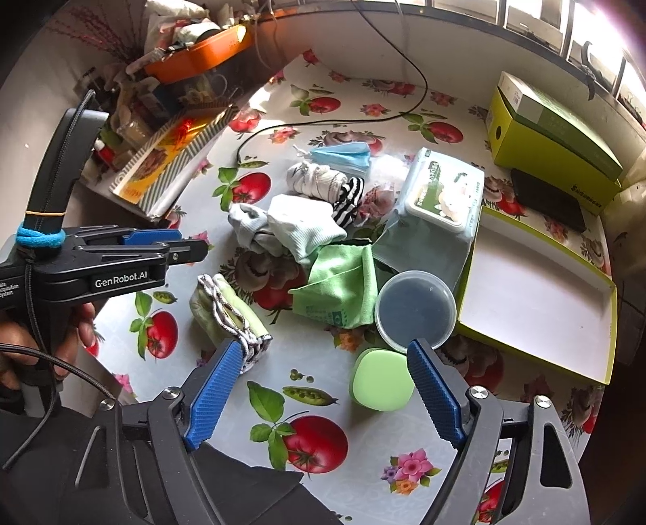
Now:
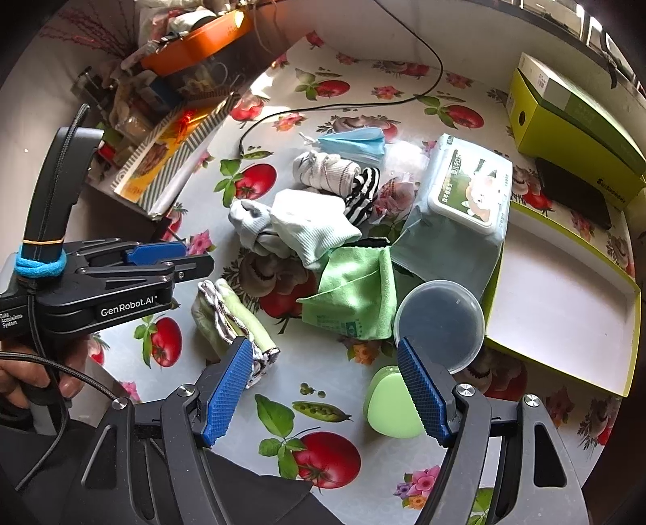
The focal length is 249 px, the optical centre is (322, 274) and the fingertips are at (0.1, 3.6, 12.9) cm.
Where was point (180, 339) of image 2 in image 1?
[176, 332]
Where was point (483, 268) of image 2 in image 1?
[455, 263]
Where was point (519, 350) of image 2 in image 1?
[495, 337]
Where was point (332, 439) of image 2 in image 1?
[320, 422]
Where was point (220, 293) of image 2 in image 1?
[218, 286]
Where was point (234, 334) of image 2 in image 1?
[231, 322]
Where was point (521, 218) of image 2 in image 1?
[495, 222]
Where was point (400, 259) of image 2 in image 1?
[381, 255]
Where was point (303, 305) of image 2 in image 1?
[293, 296]
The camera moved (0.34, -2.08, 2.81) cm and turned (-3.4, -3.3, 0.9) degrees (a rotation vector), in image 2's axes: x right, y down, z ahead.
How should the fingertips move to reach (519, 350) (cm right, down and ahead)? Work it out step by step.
Match in image 1: (495, 337)
Lens distortion: too large to triangulate
Depth by eye ~ 18.2 cm
Right of the camera ~ 19.7 cm
Down from the camera ~ 7.6 cm
Offset = (right, down, depth) - fingertips = (19.7, 7.6, 18.2) - (0.1, 3.6, 12.9) = (19.6, 4.0, 5.3) cm
Between the fingers? no
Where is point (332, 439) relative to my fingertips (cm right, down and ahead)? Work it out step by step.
Match in image 1: (320, 422)
Lens distortion: too large to triangulate
Depth by eye ~ 20.1 cm
Right of the camera ~ 0.9 cm
Down from the camera ~ 15.8 cm
Offset = (right, down, depth) - fingertips = (0.9, 15.8, 20.1) - (0.1, 3.6, 12.9) = (0.8, 12.2, 7.2) cm
Between the fingers? no
